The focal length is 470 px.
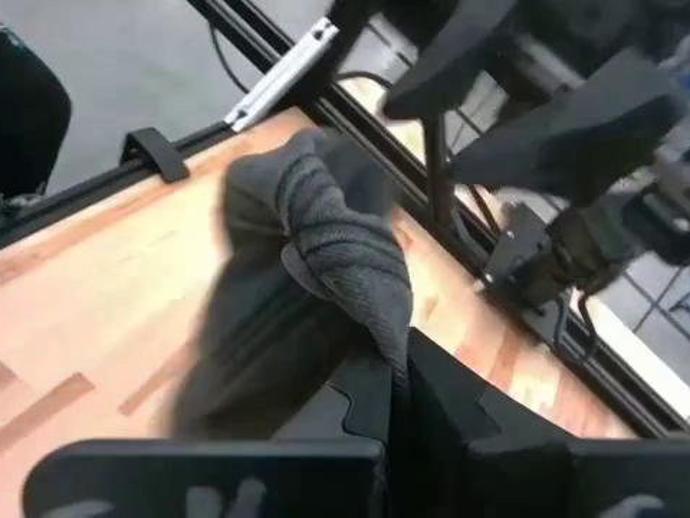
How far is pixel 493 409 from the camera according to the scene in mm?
66

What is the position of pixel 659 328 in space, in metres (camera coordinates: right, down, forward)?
(1.740, 0.387, 2.544)

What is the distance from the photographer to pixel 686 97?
5.83 inches

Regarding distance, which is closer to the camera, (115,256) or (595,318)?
(115,256)

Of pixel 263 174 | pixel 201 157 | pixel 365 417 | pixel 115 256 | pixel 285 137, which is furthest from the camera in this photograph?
pixel 285 137

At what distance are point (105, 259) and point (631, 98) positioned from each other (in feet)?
1.113

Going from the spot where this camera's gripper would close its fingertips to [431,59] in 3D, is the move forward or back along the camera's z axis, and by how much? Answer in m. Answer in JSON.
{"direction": "forward", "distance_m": 0.049}

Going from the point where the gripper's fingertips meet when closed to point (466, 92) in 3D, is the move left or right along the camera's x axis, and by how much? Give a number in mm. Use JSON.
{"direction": "right", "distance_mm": 39}

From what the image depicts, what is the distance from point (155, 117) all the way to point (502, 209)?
1.302 meters

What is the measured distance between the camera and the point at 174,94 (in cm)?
165.9

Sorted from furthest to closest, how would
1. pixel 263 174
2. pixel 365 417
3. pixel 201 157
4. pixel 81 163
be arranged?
pixel 81 163, pixel 201 157, pixel 263 174, pixel 365 417

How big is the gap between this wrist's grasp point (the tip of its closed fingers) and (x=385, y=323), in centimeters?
1.3

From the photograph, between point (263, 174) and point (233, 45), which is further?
point (233, 45)

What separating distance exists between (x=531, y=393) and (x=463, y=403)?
1.624 ft

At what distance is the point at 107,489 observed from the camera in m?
0.036

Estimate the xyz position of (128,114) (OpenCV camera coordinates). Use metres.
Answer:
(-0.702, -0.469, 1.508)

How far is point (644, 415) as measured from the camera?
1.850 ft

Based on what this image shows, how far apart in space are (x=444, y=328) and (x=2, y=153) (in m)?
0.757

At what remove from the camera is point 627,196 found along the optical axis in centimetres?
19.3

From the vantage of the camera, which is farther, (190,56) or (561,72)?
(190,56)

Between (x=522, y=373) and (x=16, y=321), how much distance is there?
472mm

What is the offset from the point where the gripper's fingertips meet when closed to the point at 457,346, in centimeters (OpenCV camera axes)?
(10.7, 7.2, 38.0)

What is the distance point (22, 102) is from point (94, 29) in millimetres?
1110

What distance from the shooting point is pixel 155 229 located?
38.0cm

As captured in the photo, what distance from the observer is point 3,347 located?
0.284 meters

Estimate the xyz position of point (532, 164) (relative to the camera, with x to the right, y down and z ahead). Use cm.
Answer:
(6.5, -3.3, 16.2)

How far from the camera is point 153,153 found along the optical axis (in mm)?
407
